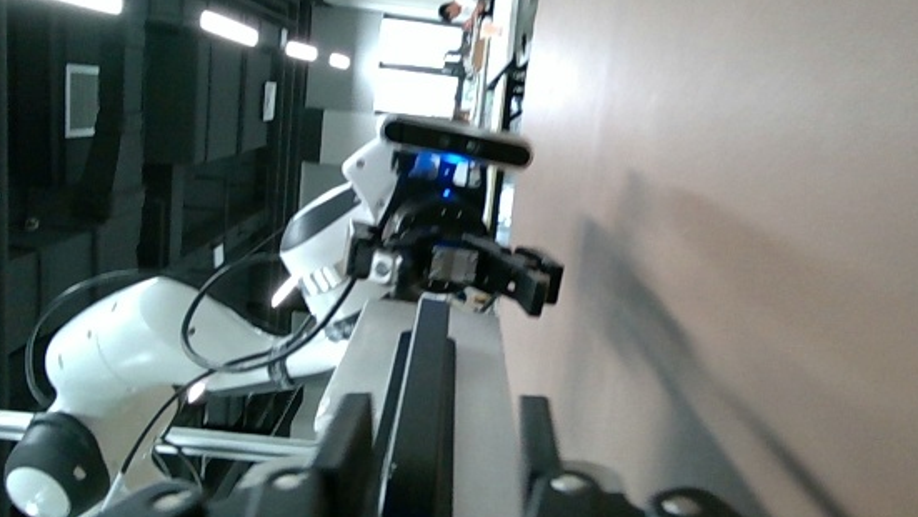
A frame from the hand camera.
Question: From fingertips to the bar @ (427,377), what's the distance? Give it in meters. Reply in plain English.
Answer: Looks like 0.018 m.

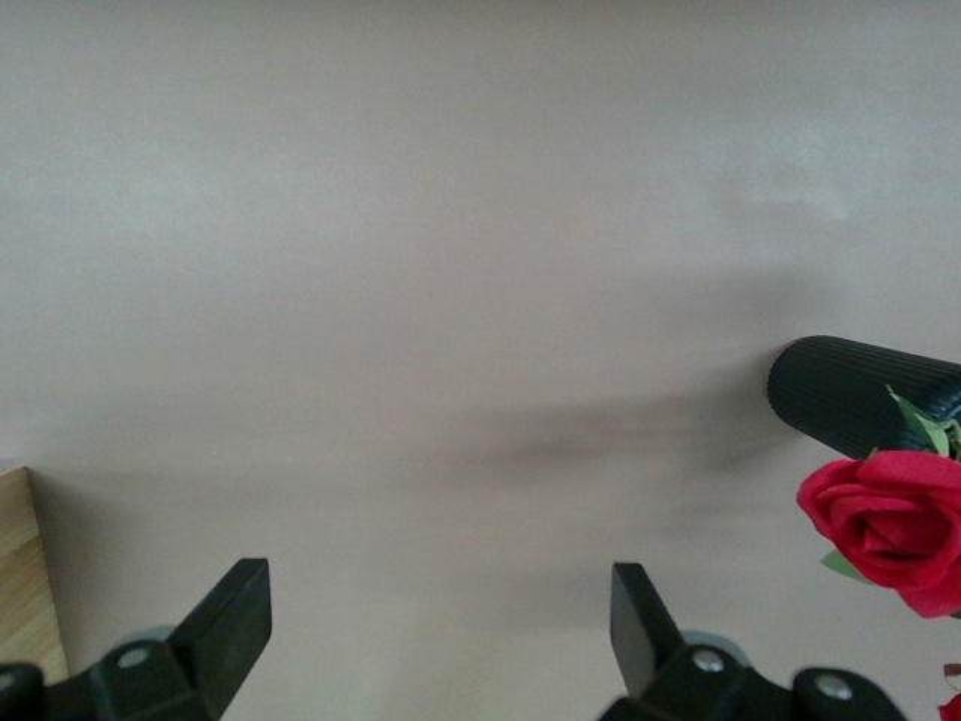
Question: From fingertips to the red rose, what's the distance? Give it in meters. Reply in plain English.
Answer: Looks like 0.184 m.

